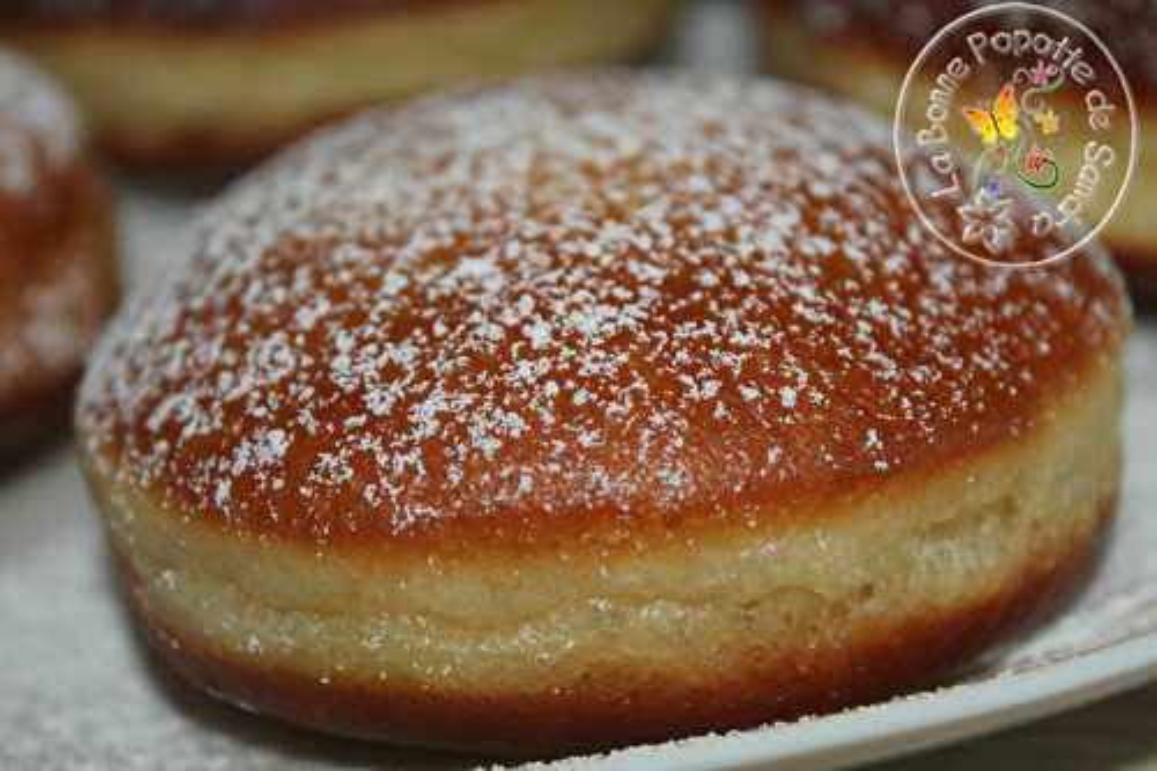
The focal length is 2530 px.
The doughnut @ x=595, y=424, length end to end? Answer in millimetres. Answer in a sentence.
The estimate for the length of the doughnut @ x=595, y=424 is 88 mm.
